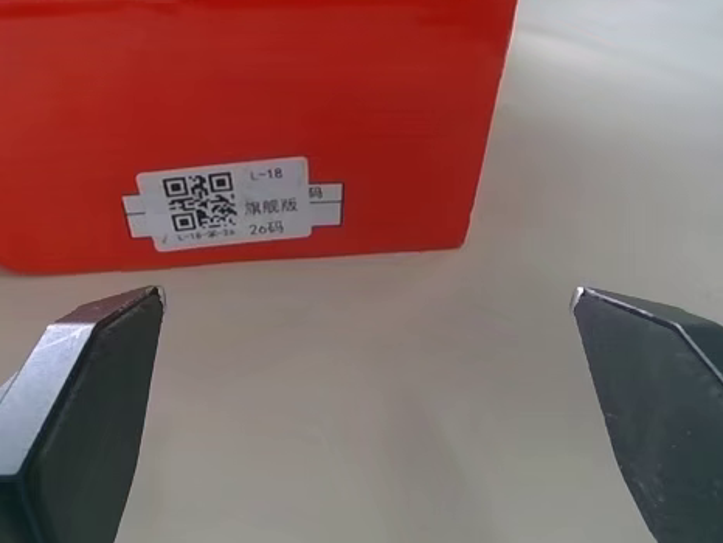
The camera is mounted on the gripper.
Operator: pixel [67, 174] vs pixel [25, 517], which is further away
(A) pixel [67, 174]
(B) pixel [25, 517]
Robot: A
Operator: quick check: pixel [273, 314] or pixel [677, 489] closer to cam?
(A) pixel [273, 314]
(B) pixel [677, 489]
Robot: B
Operator: What distance is pixel [486, 287] from the camera at?
(A) 272 millimetres
(B) 179 millimetres
(C) 118 millimetres
(D) 412 millimetres
Robot: B
Operator: What is the distance between the camera and pixel [359, 51]?
(A) 136 millimetres
(B) 210 millimetres
Robot: A
